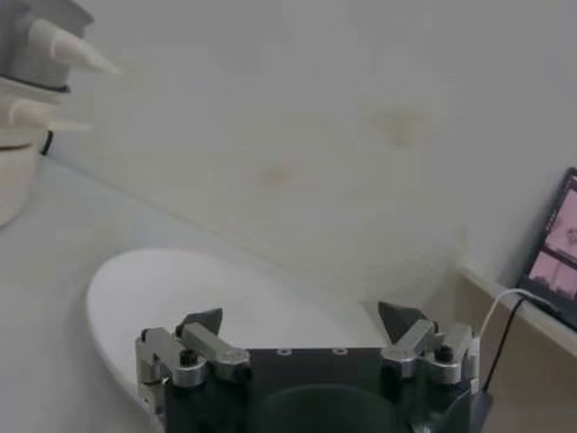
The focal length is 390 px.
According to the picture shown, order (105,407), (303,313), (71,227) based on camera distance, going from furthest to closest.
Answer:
(303,313)
(71,227)
(105,407)

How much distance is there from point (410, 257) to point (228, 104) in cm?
43.2

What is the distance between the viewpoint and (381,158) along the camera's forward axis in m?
0.685

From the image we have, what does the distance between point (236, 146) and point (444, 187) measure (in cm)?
38.3

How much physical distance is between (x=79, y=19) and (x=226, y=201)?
378 mm

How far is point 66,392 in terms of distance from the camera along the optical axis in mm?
242

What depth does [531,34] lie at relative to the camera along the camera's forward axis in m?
0.666

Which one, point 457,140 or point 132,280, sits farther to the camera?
point 457,140

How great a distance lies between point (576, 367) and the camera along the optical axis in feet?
1.486

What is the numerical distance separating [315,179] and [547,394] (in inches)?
17.64

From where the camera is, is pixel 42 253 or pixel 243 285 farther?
pixel 243 285

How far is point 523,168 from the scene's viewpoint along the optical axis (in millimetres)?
719

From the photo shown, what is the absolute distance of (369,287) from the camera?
74.0 centimetres

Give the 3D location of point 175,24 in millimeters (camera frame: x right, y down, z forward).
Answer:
(-181, -307, 621)

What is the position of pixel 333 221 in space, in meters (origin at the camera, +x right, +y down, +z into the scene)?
(0.080, 0.010, 0.702)

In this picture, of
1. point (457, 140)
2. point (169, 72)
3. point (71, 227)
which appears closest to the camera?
point (71, 227)

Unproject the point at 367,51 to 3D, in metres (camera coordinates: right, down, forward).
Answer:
(0.130, -0.272, 0.643)

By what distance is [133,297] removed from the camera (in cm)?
35.5

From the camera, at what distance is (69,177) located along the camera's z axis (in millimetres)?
599

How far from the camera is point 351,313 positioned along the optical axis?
66.5 centimetres

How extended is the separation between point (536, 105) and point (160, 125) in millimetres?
659

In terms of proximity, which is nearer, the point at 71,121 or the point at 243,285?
the point at 71,121

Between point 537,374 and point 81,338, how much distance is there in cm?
53.9
